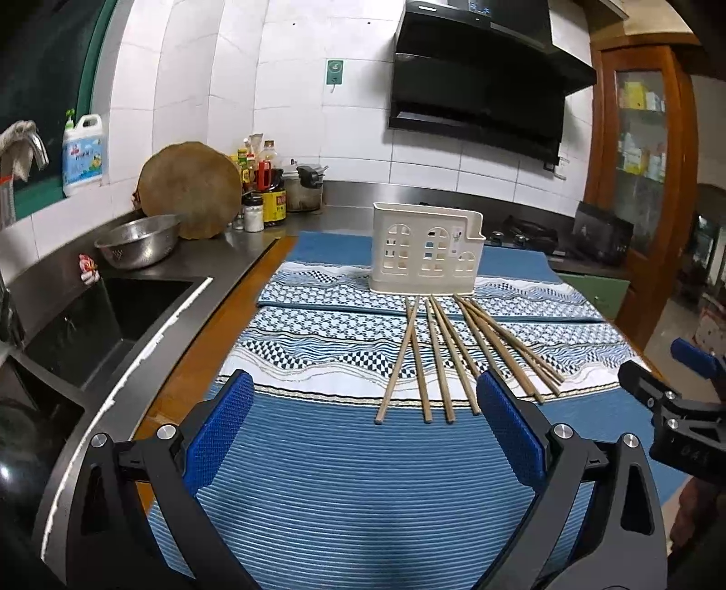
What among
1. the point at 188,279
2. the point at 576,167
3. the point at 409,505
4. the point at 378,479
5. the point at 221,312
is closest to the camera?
the point at 409,505

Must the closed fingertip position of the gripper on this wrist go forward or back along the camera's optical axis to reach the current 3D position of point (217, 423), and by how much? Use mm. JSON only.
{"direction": "back", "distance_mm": 55}

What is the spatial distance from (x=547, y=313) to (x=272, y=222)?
83.1 centimetres

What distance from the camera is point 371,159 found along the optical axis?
1.168m

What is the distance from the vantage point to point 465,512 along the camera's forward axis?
0.163 m

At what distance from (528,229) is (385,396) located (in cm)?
110.9

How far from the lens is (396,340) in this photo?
1.202ft

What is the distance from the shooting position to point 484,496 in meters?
0.174

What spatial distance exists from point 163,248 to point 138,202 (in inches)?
12.22

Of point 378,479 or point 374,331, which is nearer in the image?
point 378,479

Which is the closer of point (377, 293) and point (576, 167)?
point (377, 293)

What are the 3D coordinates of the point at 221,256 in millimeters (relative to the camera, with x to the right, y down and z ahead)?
(-363, -95, 635)

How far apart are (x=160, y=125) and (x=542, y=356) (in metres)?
1.247

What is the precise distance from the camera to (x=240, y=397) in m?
0.096

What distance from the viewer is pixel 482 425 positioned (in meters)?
0.245

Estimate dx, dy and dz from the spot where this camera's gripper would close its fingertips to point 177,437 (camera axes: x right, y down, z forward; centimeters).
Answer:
(-5.5, 0.7, -7.1)

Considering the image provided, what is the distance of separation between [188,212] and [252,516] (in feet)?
2.682

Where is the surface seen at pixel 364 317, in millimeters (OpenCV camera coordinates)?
(-2, 35, 406)

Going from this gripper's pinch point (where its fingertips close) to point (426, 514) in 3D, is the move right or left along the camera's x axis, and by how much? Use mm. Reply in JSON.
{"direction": "right", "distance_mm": 48}

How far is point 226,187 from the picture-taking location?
676mm

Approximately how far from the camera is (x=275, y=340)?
1.129ft

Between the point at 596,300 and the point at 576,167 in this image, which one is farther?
the point at 576,167

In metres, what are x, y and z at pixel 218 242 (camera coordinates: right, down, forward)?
(-0.426, -0.149, 0.723)

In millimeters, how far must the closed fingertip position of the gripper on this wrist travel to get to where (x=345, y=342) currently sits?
229

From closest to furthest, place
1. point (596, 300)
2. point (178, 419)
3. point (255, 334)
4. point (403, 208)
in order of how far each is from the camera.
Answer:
point (178, 419)
point (255, 334)
point (403, 208)
point (596, 300)

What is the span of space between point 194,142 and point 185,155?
4.9cm

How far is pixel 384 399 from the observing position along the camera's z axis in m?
0.269
